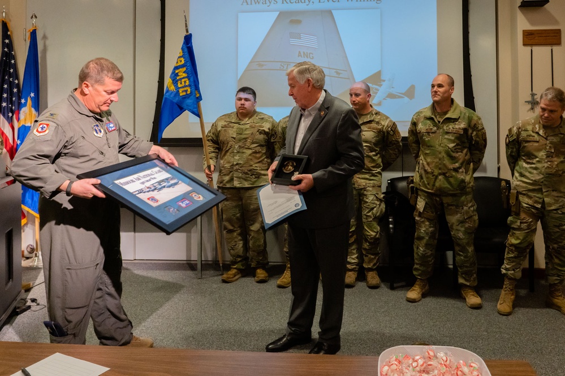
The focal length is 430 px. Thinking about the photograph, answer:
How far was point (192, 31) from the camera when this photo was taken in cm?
432

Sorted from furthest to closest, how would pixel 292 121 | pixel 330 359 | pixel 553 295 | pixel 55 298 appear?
1. pixel 553 295
2. pixel 292 121
3. pixel 55 298
4. pixel 330 359

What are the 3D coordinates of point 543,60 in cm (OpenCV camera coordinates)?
(231, -113, 383)

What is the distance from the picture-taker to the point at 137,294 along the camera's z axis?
11.5 feet

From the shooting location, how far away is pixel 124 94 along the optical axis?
14.4 feet

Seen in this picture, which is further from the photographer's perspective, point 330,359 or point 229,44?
point 229,44

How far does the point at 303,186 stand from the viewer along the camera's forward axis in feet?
6.89

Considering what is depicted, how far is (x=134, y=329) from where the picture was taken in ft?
9.20

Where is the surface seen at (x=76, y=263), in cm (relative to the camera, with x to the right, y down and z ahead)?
(-92, 34, 193)

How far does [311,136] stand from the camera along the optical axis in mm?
2229

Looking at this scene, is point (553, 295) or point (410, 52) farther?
point (410, 52)

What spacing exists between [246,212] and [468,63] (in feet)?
8.07

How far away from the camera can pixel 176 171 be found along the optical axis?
211 centimetres

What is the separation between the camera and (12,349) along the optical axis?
3.46ft

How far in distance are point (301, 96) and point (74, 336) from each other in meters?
1.58

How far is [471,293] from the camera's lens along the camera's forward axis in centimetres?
326

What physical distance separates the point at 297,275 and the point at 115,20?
3.43 metres

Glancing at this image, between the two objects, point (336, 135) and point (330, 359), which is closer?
point (330, 359)

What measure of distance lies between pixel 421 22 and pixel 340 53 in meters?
0.79

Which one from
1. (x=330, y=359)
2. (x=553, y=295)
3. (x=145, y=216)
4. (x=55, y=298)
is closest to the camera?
(x=330, y=359)

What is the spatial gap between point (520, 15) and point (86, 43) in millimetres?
4172

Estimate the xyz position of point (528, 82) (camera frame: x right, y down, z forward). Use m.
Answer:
(2.18, -0.93, 3.84)

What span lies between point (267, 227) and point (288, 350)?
83cm
